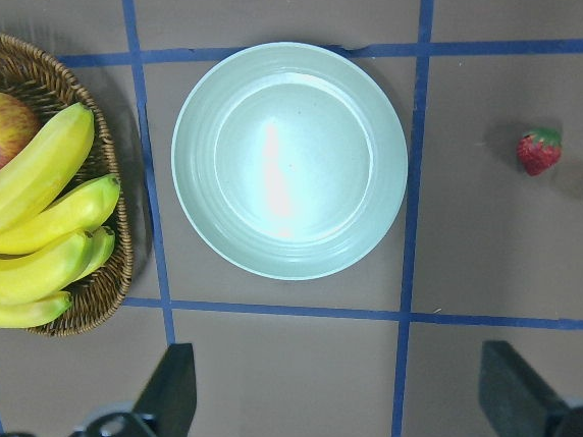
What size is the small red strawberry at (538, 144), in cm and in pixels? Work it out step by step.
Real span ≈ 3.2 cm
Endpoints: (530, 130), (551, 166)
Span in pixels = √((551 − 530)² + (166 − 130)²) = 42 px
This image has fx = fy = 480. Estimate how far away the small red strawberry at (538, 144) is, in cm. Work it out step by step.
Depth = focal length × real span / span in pixels = 480 × 3.2 / 42 = 36.6 cm
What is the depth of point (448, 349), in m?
0.46
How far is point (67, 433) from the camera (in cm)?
57.1
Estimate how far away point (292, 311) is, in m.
0.47
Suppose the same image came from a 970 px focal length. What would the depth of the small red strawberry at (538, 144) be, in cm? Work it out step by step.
Depth = focal length × real span / span in pixels = 970 × 3.2 / 42 = 73.9 cm
